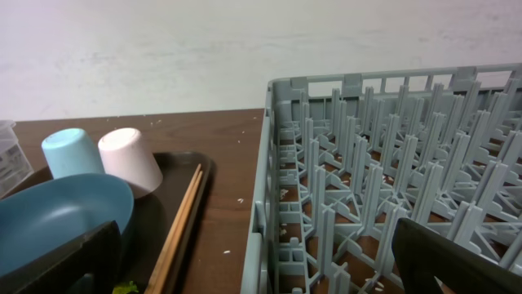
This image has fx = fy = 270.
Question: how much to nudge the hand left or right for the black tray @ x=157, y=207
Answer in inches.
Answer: left by 5.4

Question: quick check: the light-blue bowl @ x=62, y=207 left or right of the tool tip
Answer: left

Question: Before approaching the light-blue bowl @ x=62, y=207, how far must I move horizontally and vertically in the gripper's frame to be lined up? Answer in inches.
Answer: left by 10.4 and down by 5.9

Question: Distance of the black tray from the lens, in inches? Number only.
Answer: 14.0

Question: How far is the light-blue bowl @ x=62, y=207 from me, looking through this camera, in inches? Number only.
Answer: 13.8

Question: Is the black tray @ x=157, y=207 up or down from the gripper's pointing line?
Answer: down

